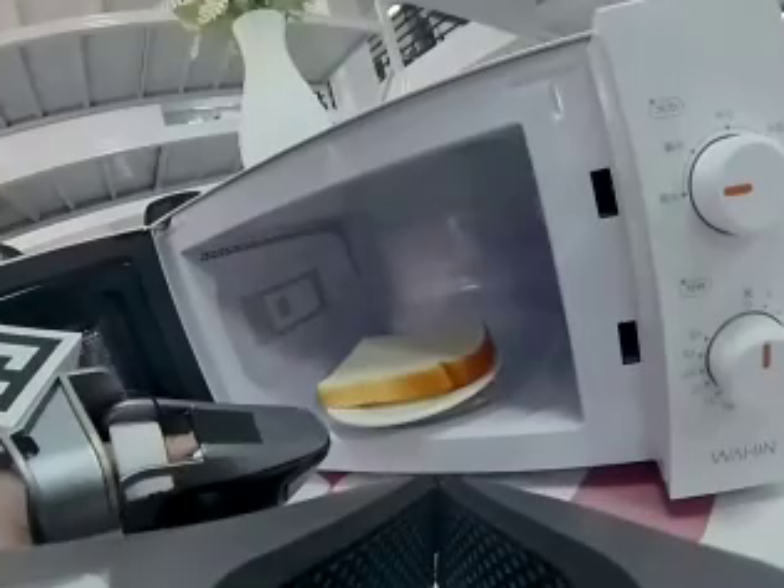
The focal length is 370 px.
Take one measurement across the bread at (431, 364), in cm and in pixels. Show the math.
Actual span ≈ 13.2 cm
Edge pixels: (326, 377), (493, 357)
Span in pixels = √((493 - 326)² + (377 - 357)²) = 168 px
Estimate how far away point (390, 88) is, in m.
1.496
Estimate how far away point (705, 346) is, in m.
0.144
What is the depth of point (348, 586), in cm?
6.7
